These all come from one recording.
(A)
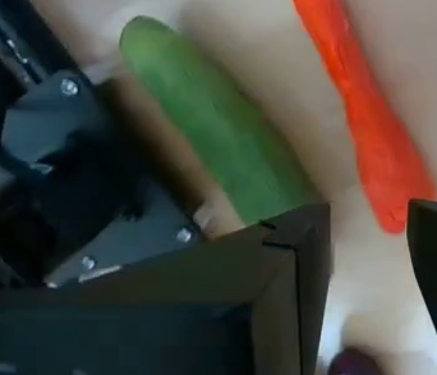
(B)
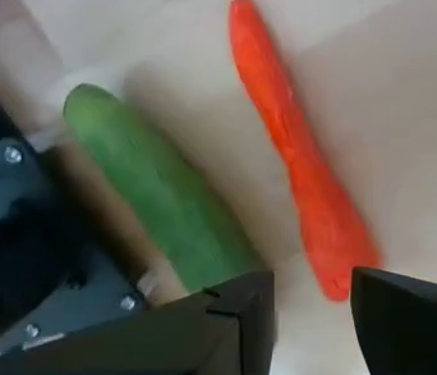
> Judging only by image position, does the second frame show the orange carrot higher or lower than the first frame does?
lower
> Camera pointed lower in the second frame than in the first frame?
no
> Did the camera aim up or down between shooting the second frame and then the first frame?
down
